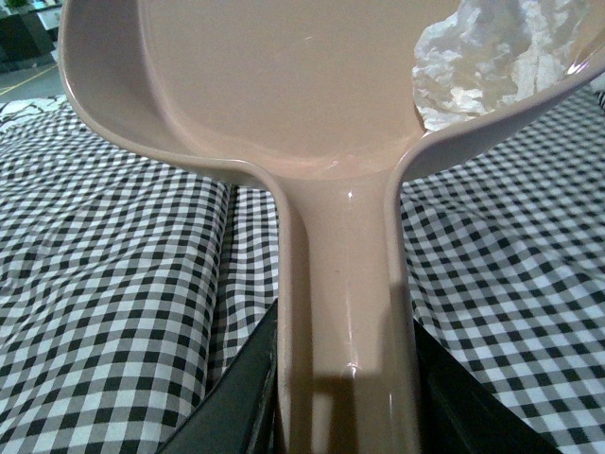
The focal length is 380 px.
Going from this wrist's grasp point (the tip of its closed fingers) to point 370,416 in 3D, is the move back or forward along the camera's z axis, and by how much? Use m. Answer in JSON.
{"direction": "back", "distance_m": 0.025}

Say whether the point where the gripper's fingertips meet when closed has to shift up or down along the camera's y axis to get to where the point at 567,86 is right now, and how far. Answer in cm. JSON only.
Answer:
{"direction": "up", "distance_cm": 5.4}

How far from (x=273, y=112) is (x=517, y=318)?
0.303 meters

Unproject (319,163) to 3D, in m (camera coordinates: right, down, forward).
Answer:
(0.008, -0.030, 0.162)

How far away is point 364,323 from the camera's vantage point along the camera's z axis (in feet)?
0.277

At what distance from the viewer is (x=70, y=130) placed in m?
0.752

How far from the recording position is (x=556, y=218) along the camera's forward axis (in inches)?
17.09

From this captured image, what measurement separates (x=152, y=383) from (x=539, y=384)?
297 mm

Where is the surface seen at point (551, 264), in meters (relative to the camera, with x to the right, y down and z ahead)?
(0.244, 0.031, 0.365)

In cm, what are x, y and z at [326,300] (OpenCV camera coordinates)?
(0.6, 1.6, 8.9)

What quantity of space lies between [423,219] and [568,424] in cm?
24.8

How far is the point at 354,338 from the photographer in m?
0.084

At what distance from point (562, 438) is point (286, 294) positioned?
0.295m

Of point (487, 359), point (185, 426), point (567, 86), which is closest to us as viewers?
point (185, 426)

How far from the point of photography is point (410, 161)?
0.280 feet

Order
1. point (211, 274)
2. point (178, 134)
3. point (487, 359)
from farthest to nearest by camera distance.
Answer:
point (211, 274) → point (487, 359) → point (178, 134)

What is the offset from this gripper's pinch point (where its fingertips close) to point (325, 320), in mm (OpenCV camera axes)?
(-3, -1, -15)

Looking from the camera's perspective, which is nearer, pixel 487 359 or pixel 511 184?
pixel 487 359

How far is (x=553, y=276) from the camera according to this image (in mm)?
362

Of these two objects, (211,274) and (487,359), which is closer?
(487,359)

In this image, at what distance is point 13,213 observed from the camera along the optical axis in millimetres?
478

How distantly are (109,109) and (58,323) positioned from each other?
0.242 meters

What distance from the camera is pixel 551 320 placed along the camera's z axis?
33.6cm

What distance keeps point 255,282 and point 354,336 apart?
36.6 centimetres

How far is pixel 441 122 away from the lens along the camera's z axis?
137mm

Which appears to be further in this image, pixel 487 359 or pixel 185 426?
pixel 487 359

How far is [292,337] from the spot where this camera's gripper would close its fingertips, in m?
0.026
